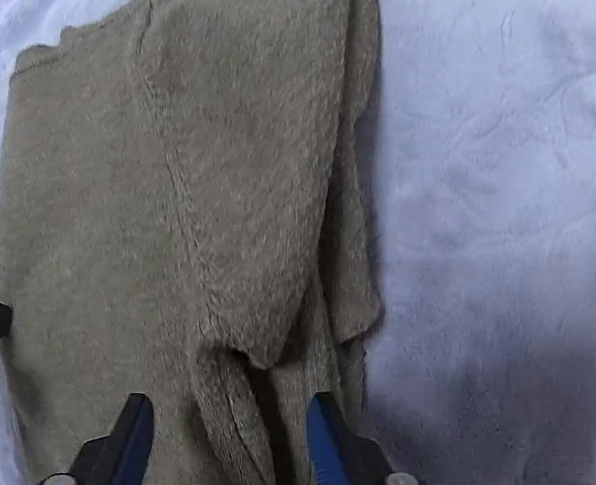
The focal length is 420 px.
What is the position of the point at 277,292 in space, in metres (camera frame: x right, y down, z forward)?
(-0.006, 0.014, 0.115)

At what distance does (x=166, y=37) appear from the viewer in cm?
14.7

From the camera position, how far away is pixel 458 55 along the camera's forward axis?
13.6cm

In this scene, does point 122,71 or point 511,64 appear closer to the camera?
point 511,64

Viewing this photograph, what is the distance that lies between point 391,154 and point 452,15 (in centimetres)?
6.5

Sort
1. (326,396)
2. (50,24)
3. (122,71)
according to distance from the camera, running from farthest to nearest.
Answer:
(50,24), (122,71), (326,396)

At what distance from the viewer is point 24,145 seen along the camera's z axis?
0.603 ft

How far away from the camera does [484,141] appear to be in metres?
0.131

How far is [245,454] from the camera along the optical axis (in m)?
0.114

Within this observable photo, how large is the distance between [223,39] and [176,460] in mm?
154

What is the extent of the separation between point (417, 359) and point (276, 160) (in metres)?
0.078

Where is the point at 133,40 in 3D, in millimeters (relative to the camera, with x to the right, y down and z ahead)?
(-68, -93, 160)

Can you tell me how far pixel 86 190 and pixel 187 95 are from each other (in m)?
0.061

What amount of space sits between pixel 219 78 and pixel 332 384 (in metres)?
0.109

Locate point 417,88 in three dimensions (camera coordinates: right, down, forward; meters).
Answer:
(0.045, -0.056, 0.141)

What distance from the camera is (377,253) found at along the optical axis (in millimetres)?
141

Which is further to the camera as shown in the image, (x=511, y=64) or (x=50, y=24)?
(x=50, y=24)

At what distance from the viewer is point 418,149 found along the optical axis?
5.49 inches

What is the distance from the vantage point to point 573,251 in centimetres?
11.5

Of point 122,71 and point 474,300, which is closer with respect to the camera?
point 474,300

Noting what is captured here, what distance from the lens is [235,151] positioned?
13.0 centimetres

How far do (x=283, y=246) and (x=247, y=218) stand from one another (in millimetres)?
15

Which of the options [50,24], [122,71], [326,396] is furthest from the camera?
[50,24]
